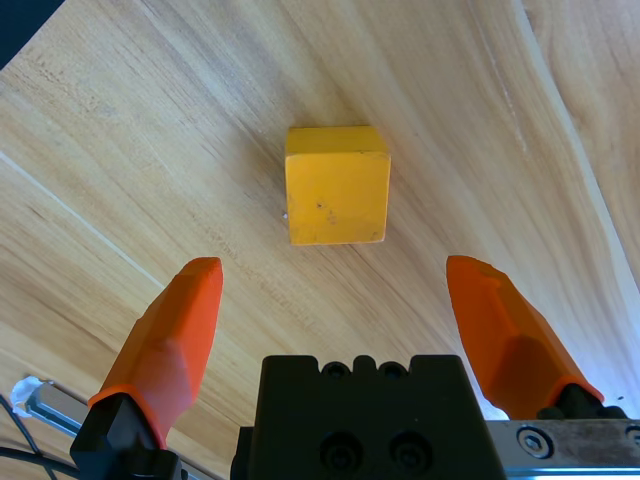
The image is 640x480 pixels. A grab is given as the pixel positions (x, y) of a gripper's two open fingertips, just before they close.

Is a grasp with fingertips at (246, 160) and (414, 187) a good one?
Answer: Yes

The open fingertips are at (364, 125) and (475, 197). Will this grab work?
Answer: No

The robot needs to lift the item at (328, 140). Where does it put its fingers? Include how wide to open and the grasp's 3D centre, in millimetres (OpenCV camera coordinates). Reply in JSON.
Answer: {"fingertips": [[264, 176], [399, 172]], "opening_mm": 62, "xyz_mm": [6, -34, 181]}

